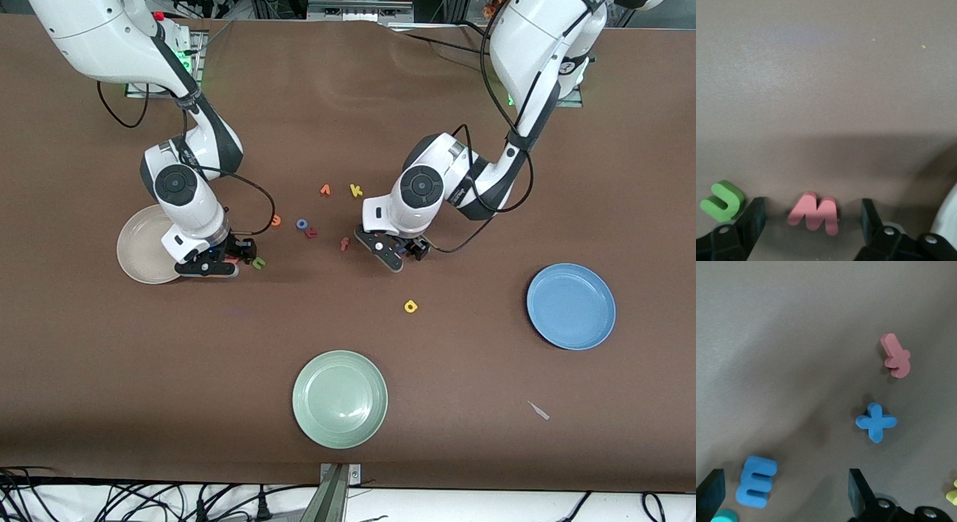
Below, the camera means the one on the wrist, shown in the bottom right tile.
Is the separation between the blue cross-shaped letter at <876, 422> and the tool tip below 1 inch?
No.
